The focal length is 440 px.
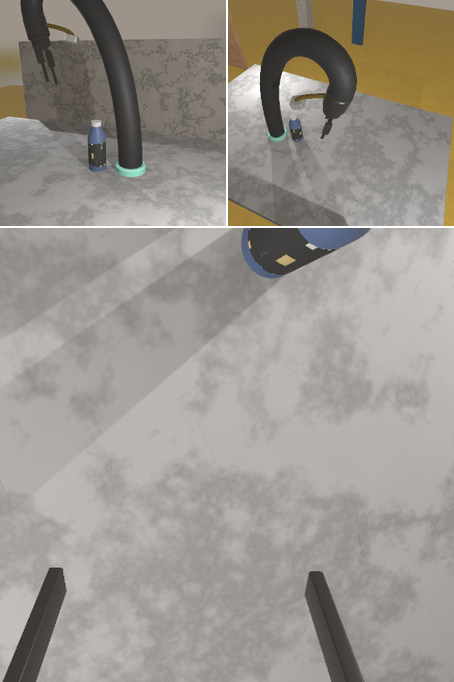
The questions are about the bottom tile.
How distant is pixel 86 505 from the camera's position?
0.362 meters

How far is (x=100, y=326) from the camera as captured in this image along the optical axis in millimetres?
342

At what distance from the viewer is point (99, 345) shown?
0.344 m

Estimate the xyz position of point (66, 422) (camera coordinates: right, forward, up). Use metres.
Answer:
(-0.130, 0.345, 0.026)

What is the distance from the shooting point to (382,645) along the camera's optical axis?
49.2 cm

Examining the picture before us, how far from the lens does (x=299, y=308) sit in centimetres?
39.2

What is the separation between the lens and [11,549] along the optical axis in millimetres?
348

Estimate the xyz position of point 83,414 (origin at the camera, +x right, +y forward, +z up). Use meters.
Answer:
(-0.116, 0.349, 0.033)

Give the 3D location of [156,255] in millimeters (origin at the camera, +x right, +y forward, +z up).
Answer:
(-56, 347, 155)

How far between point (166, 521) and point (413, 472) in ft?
0.842

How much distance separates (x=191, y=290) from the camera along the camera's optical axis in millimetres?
360

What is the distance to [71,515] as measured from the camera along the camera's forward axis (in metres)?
0.359

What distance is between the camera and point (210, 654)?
1.396 feet
